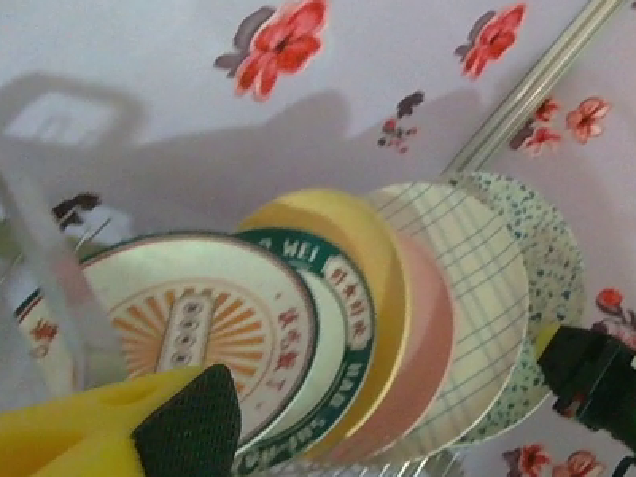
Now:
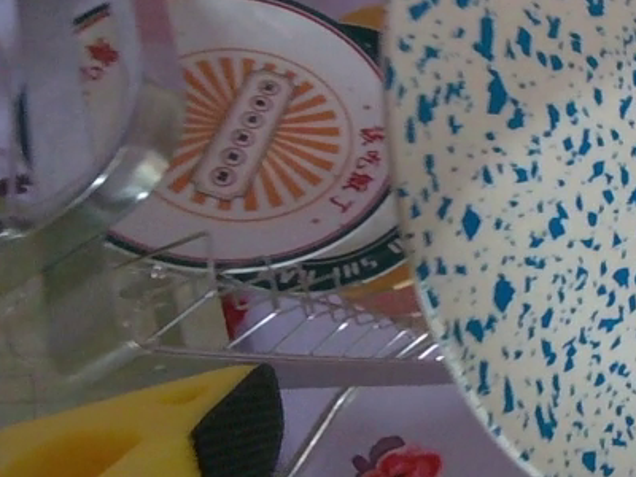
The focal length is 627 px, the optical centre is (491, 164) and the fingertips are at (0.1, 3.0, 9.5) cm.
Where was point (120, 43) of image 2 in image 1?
[55, 316]
